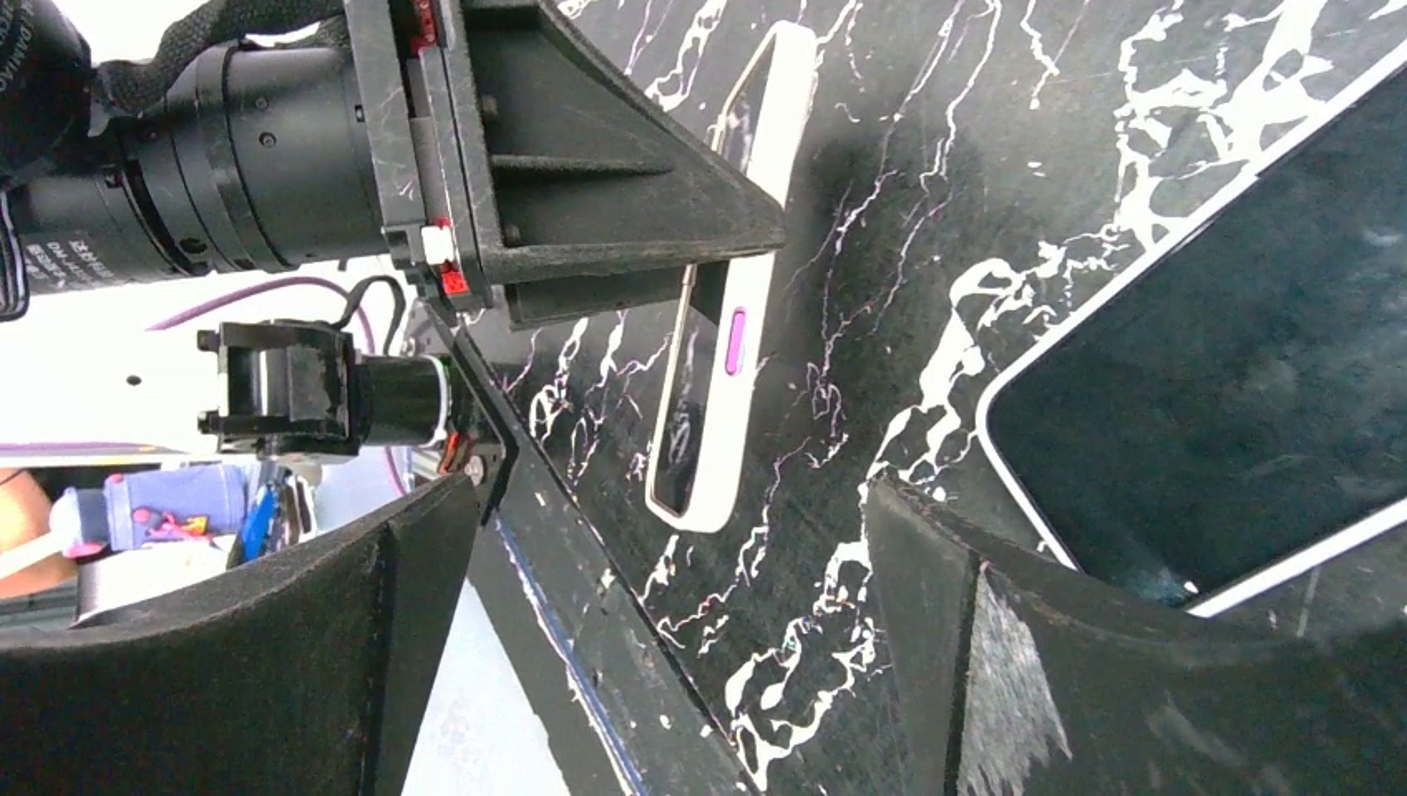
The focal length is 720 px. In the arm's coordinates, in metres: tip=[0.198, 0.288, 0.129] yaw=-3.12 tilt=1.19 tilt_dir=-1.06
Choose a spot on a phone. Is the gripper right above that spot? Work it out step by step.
Phone: pixel (1193, 418)
Where the gripper would land: (955, 481)
Offset right in the image ≈ 0.067 m
Offset up in the image ≈ 0.016 m
Image right, in the arm's axes = (cos(yaw), sin(yaw)) = (cos(-3.12), sin(-3.12)) = (-1.000, -0.022)
Image up, in the arm's axes = (-sin(yaw), cos(yaw)) = (0.022, -1.000)
Move = offset right × image right + offset up × image up = 0.067 × (-1.000, -0.022) + 0.016 × (0.022, -1.000) = (-0.067, -0.017) m
Goal = tip + move = (0.198, 0.288) + (-0.067, -0.017) = (0.131, 0.271) m
Length of the move = √((-0.067)² + (-0.017)²) = 0.069 m
Lined up (within 0.02 m)? 0.069 ≥ 0.02, so no
